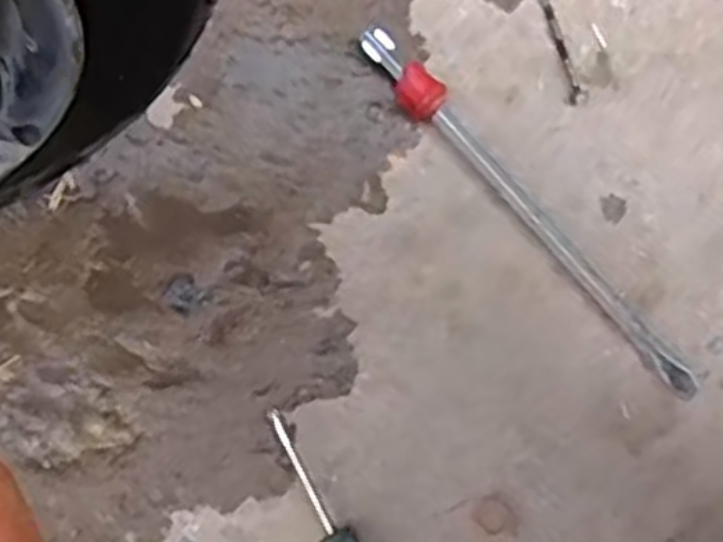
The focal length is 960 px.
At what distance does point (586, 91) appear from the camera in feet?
1.892

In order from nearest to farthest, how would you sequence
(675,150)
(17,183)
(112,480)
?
1. (17,183)
2. (112,480)
3. (675,150)

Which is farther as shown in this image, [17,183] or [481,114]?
[481,114]

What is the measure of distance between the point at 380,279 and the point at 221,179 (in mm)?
108

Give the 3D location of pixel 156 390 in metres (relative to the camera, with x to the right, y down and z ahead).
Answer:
(-0.114, 0.066, 0.531)

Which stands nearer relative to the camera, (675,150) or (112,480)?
(112,480)

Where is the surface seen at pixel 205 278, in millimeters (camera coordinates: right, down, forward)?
(-89, 4, 542)

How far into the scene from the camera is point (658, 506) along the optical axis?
54.2 centimetres

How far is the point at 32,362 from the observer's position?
53.0 centimetres

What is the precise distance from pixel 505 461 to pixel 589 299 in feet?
0.337

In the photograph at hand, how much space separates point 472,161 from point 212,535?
0.255m

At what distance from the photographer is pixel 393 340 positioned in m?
0.545

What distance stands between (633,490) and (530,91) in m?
0.234

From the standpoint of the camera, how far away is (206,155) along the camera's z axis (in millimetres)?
550

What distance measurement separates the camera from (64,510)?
0.518 m

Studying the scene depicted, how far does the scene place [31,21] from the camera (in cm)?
28.6

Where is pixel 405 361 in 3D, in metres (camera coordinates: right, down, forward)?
(0.024, 0.050, 0.544)

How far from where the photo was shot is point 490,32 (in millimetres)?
580

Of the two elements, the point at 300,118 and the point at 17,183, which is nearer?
the point at 17,183

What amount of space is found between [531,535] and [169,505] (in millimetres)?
198

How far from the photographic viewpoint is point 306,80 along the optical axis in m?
0.561

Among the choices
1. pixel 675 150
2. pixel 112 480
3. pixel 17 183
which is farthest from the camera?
pixel 675 150

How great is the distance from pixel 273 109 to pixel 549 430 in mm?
240
